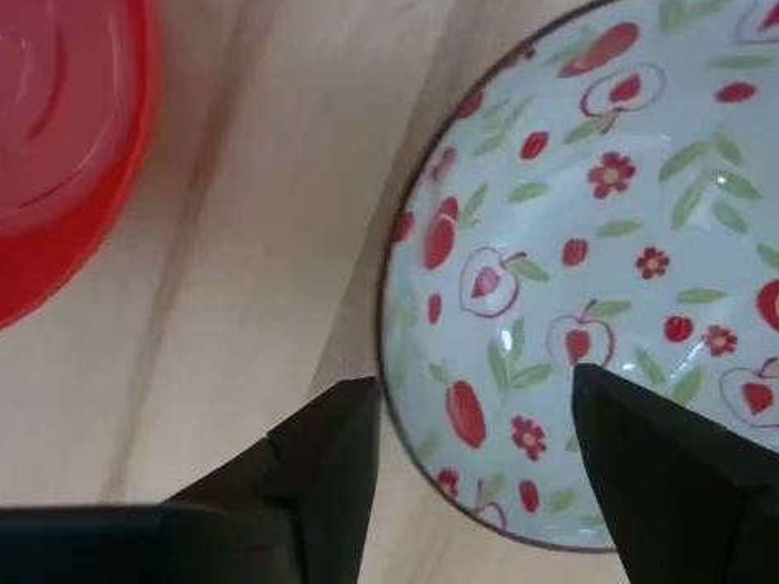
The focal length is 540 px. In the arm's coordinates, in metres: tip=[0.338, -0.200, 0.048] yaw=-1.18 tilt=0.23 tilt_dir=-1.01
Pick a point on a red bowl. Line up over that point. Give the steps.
Red bowl: at (24, 60)
Spot straight below the gripper: (417, 302)
Error right in the image: about -0.091 m
Error up in the image: about 0.065 m
Image right, in the arm's axes = (cos(yaw), sin(yaw)) = (cos(-1.18), sin(-1.18)) = (0.381, -0.925)
Image up, in the arm's axes = (-sin(yaw), cos(yaw)) = (0.925, 0.381)
Move = error right * image right + error up * image up = -0.091 * (0.381, -0.925) + 0.065 * (0.925, 0.381) = (0.025, 0.109) m
Target = tip + move = (0.338, -0.200) + (0.025, 0.109) = (0.363, -0.091) m
Length of the move = sqrt(0.025^2 + 0.109^2) = 0.112 m
Lined up already (within 0.02 m)? 0.112 >= 0.02, so no
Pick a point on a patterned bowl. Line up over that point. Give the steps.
Patterned bowl: at (659, 220)
Spot straight below the gripper: (417, 302)
Error right in the image: about 0.067 m
Error up in the image: about 0.024 m
Image right, in the arm's axes = (cos(yaw), sin(yaw)) = (cos(-1.18), sin(-1.18)) = (0.381, -0.925)
Image up, in the arm's axes = (-sin(yaw), cos(yaw)) = (0.925, 0.381)
Move = error right * image right + error up * image up = 0.067 * (0.381, -0.925) + 0.024 * (0.925, 0.381) = (0.048, -0.053) m
Target = tip + move = (0.338, -0.200) + (0.048, -0.053) = (0.386, -0.253) m
Length of the move = sqrt(0.048^2 + (-0.053)^2) = 0.072 m
Lined up already (within 0.02 m)? 0.072 >= 0.02, so no
